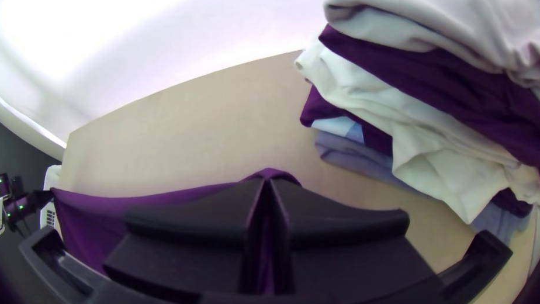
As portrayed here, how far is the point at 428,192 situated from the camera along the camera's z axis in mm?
134

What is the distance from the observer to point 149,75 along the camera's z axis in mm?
346

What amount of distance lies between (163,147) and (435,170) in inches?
12.96

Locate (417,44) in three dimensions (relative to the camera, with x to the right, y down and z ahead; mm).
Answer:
(62, -42, 57)

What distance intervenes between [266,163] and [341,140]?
0.083 meters

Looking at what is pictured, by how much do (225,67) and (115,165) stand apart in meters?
0.280

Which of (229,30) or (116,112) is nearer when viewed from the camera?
(229,30)

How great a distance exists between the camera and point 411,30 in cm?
5.3

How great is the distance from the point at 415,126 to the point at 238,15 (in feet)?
0.898

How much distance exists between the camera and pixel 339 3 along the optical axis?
2.28 inches

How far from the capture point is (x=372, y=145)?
16.1 centimetres

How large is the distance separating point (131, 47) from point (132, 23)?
0.192 feet

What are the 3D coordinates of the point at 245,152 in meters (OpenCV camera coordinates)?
(-0.028, 0.001, 0.229)

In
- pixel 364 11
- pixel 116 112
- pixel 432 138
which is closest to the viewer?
pixel 364 11

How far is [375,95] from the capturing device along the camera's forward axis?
0.119 m

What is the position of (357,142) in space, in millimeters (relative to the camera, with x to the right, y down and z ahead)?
(80, -7, 171)

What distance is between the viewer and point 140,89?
37.2cm

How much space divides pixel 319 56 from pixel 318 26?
0.598 ft

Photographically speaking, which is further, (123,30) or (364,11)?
(123,30)

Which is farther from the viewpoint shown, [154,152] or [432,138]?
[154,152]

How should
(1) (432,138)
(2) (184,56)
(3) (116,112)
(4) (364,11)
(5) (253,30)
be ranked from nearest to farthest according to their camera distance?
1. (4) (364,11)
2. (1) (432,138)
3. (5) (253,30)
4. (2) (184,56)
5. (3) (116,112)

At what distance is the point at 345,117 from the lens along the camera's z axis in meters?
0.175

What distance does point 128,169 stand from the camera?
28.4cm
